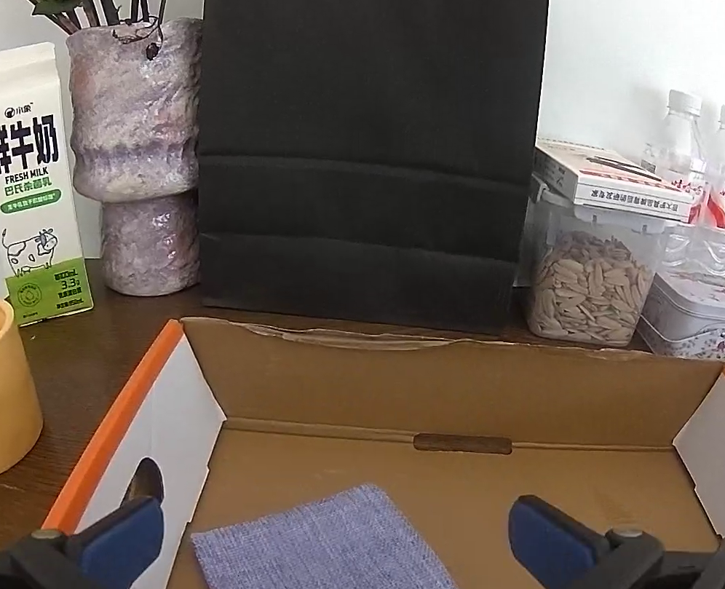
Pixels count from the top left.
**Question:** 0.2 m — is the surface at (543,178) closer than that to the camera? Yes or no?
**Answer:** no

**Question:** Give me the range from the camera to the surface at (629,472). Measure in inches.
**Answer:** 11 in

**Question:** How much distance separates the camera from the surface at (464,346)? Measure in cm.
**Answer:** 28 cm

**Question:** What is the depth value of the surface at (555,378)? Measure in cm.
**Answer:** 29 cm

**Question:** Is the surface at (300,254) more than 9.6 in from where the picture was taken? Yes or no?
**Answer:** yes

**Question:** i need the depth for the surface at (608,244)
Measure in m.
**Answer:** 0.40 m

